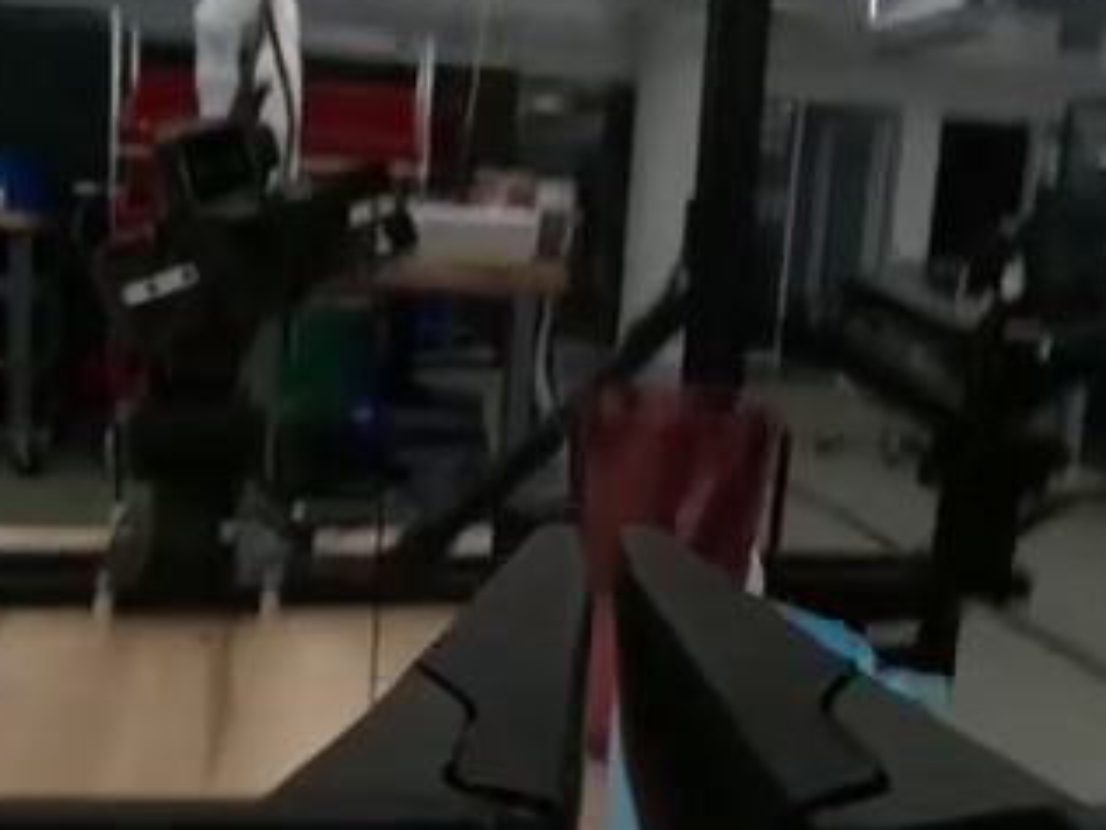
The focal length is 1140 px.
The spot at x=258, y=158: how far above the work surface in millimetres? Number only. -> 291
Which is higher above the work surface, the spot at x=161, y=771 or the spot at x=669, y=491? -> spot at x=669, y=491
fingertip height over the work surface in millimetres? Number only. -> 254
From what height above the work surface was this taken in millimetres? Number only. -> 293
